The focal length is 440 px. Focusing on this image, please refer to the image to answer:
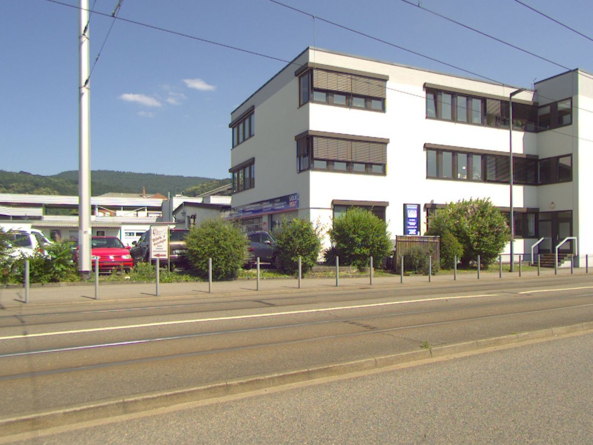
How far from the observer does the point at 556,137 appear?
29.9 metres

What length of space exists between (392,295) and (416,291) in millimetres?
1697

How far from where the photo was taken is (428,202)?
1052 inches

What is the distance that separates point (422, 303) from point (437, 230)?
13.9 meters

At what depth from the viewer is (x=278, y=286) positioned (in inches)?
505

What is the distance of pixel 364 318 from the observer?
7701 mm

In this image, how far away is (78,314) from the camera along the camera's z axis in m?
7.75

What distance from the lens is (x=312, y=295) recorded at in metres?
10.8

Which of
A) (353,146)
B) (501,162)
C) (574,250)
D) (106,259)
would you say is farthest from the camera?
(501,162)

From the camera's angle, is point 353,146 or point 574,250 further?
point 574,250

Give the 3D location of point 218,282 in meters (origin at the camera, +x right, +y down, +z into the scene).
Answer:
(-2.42, 1.77, 13.34)

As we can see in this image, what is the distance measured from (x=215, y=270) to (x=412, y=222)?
14933mm

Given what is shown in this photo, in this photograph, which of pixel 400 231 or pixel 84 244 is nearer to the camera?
pixel 84 244

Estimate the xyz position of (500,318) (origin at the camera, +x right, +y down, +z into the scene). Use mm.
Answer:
(3612, 1652, 8087)

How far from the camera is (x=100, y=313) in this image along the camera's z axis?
7.93 meters

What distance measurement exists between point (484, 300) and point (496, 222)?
47.6ft

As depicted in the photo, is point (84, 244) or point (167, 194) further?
point (167, 194)

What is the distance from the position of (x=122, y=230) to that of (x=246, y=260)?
33.3 m

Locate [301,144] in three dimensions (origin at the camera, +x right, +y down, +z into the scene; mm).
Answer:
(194, -3956, 23560)

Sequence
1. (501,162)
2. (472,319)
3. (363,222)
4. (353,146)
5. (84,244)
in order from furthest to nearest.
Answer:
1. (501,162)
2. (353,146)
3. (363,222)
4. (84,244)
5. (472,319)

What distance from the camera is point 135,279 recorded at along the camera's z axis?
13260 millimetres

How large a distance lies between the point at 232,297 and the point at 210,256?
411cm

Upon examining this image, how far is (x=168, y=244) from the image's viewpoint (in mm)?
15392
